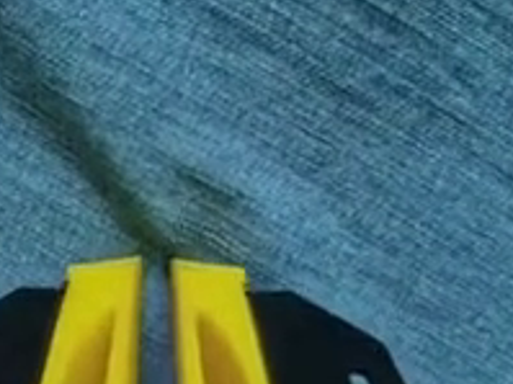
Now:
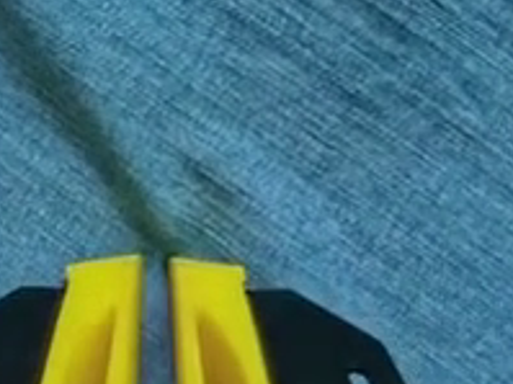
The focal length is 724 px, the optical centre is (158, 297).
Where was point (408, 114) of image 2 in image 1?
[400, 105]
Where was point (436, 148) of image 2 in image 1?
[429, 136]
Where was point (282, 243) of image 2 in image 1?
[282, 241]
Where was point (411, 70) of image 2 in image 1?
[401, 61]
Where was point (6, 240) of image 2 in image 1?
[4, 259]
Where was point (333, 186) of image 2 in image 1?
[329, 180]
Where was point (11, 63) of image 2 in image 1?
out of view
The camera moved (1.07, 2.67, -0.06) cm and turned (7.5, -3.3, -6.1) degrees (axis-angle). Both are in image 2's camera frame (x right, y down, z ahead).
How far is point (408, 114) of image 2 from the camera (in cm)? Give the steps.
Same point in image 1: (400, 105)
Lens distortion: too large to triangulate
Estimated depth ≈ 16.5 cm
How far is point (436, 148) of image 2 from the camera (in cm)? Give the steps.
Same point in image 1: (429, 136)
Lens distortion: too large to triangulate
Estimated depth ≈ 16.6 cm
